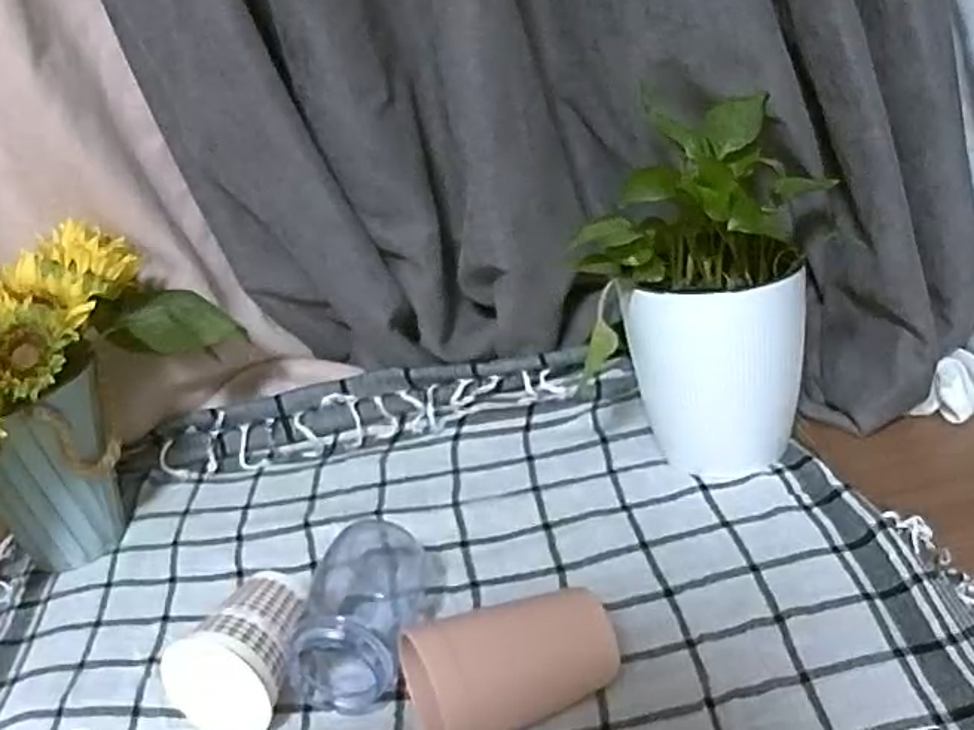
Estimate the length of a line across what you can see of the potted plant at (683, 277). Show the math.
Real size ≈ 16.1 cm
Opposite edges: (579, 261), (804, 297)
Apparent size = √((804 - 579)² + (297 - 261)²) = 228 px
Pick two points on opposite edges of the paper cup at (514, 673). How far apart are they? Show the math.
Real size ≈ 6.6 cm
Opposite edges: (494, 605), (530, 725)
Apparent size = √((530 - 494)² + (725 - 605)²) = 125 px
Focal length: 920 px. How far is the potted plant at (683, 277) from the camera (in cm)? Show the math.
Distance from the camera = focal length × real size / apparent size = 920 × 16.1 / 228 = 65.0 cm
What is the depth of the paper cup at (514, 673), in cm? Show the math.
Distance from the camera = focal length × real size / apparent size = 920 × 6.6 / 125 = 48.6 cm
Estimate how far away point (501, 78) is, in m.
0.659
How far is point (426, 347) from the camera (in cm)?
82.8
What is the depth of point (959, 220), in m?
0.614
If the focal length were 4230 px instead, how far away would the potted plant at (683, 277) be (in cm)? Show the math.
Distance from the camera = focal length × real size / apparent size = 4230 × 16.1 / 228 = 298.7 cm
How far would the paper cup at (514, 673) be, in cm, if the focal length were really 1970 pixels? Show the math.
Distance from the camera = focal length × real size / apparent size = 1970 × 6.6 / 125 = 104.0 cm
